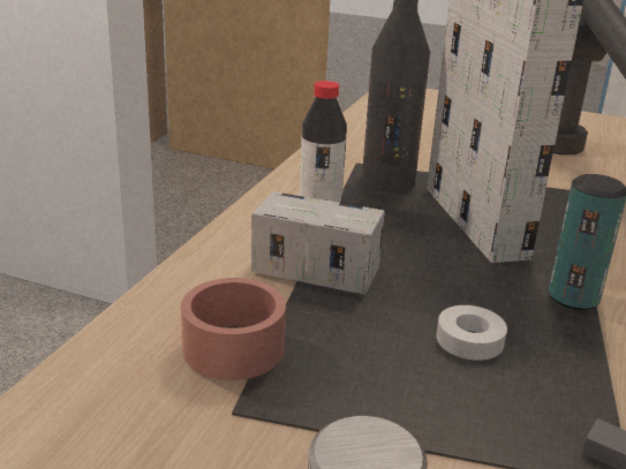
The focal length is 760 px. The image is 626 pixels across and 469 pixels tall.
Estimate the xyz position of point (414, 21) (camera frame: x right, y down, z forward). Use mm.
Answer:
(128, -269, 952)

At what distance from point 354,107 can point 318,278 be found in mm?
642

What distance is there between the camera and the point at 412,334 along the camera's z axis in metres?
0.733

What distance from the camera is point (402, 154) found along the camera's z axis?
3.325 feet

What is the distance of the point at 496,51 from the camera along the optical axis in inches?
32.38

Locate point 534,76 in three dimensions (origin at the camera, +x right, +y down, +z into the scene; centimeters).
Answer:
(22.6, -16.1, 77.2)

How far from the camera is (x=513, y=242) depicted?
33.93 inches

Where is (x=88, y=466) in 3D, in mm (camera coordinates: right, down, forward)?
(-167, 173, 566)

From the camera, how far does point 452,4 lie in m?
0.926

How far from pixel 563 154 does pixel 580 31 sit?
0.631ft

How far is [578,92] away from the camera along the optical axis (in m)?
1.172

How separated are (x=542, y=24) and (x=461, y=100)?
18.2cm

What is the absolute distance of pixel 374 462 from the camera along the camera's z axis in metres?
0.534

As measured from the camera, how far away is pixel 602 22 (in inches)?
41.76

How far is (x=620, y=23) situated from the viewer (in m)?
1.041
